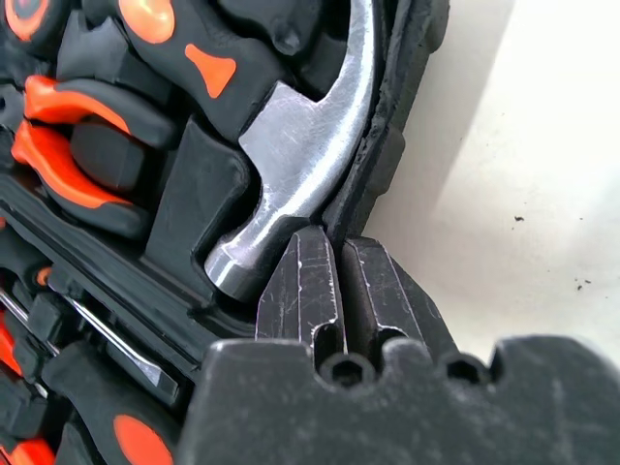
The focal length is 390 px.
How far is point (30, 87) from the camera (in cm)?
13.7
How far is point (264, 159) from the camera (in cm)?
10.0
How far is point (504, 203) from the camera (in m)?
0.11
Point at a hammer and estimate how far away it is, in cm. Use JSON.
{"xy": [290, 154], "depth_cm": 9.4}
